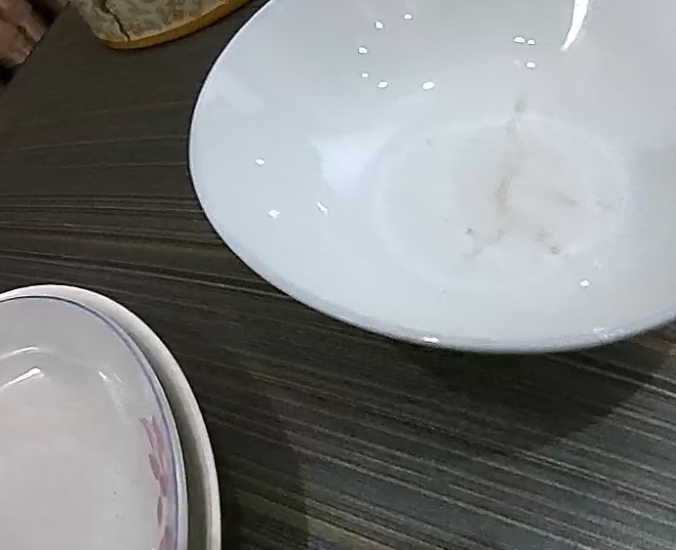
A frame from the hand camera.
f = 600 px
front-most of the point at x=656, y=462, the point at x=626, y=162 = the point at x=656, y=462
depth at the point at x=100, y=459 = 152 mm
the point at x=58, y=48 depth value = 359 mm
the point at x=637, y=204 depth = 152 mm
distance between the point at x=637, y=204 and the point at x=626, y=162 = 15 mm
